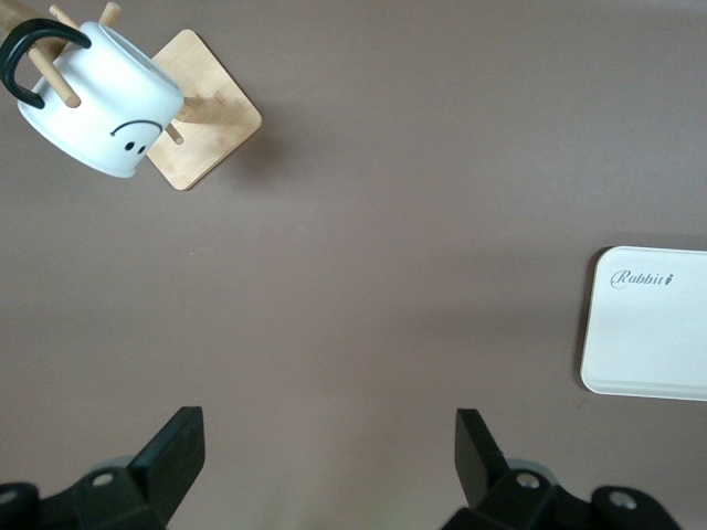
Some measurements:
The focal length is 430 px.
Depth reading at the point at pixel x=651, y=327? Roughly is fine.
62 cm

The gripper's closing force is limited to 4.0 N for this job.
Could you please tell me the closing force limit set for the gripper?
The closing force limit is 4.0 N.

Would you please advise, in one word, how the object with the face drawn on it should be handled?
Gently

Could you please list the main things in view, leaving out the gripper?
Mug, wooden rack, white rectangular object

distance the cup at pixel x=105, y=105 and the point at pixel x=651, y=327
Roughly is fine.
72 cm

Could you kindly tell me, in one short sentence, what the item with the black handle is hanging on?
It is hanging on a wooden peg of the rack.

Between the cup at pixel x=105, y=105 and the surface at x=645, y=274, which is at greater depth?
the surface at x=645, y=274

